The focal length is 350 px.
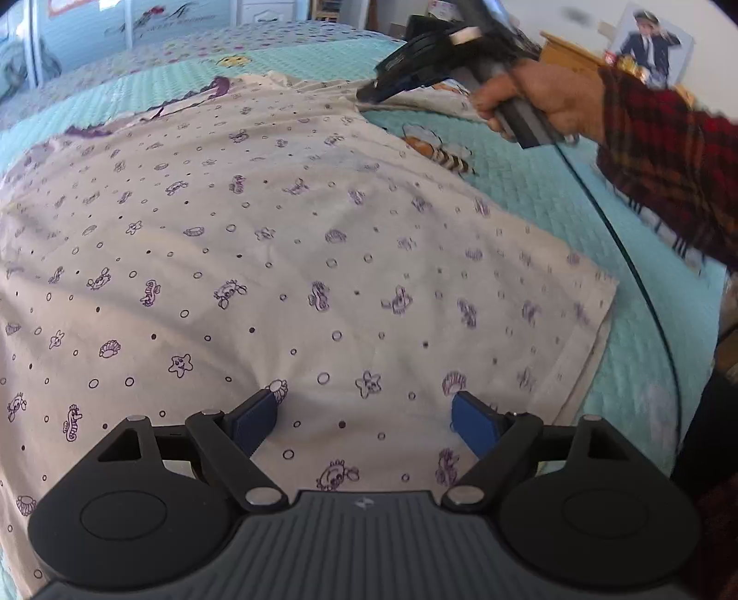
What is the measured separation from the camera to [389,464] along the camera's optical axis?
12.9 cm

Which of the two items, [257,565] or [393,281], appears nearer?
[257,565]

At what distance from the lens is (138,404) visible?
4.93 inches

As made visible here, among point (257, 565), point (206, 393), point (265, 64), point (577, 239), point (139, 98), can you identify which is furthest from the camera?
point (265, 64)

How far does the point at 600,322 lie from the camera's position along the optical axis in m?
0.192

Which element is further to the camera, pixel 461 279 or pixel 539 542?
pixel 461 279

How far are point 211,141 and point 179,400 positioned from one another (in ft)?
0.823

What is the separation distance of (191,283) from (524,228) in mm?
231

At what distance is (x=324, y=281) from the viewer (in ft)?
0.600

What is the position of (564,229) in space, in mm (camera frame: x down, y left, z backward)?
(-75, -185, -269)

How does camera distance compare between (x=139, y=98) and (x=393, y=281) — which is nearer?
(x=393, y=281)

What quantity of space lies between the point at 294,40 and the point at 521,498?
995 millimetres

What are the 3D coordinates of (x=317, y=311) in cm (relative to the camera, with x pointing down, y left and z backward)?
(0.0, 2.3, -17.0)

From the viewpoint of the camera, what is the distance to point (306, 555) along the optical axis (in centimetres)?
4.5

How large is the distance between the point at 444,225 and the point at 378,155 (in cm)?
9.8

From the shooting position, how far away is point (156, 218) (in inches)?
7.78

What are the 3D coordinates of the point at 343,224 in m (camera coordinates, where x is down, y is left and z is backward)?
(-0.056, 0.012, -0.214)

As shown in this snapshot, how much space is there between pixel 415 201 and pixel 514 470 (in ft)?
0.687

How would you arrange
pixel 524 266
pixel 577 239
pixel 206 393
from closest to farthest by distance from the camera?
1. pixel 206 393
2. pixel 524 266
3. pixel 577 239

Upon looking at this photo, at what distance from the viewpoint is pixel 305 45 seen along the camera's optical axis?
0.603 meters

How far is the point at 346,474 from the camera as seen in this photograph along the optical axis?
124 millimetres

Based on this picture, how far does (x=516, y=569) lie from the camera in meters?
0.039

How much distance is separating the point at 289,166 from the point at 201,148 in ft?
0.323
